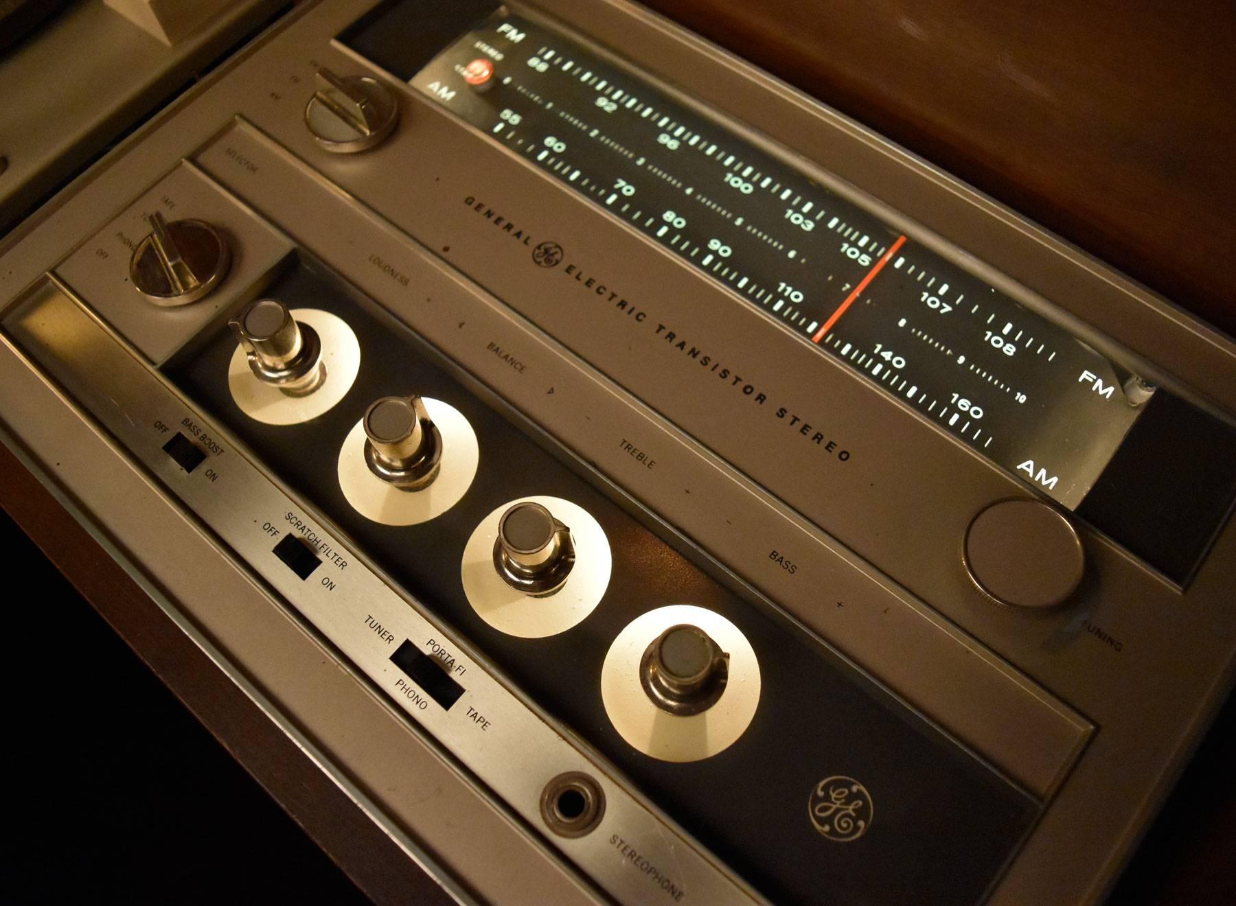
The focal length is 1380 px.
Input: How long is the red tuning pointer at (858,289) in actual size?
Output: Approx. 1.6 inches
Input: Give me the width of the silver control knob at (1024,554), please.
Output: Approx. 1.3 inches
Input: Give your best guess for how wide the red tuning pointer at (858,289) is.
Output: Approx. 0.1 inches
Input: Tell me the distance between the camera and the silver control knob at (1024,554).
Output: Approx. 14.7 inches
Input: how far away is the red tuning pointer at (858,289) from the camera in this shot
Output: Approx. 16.4 inches
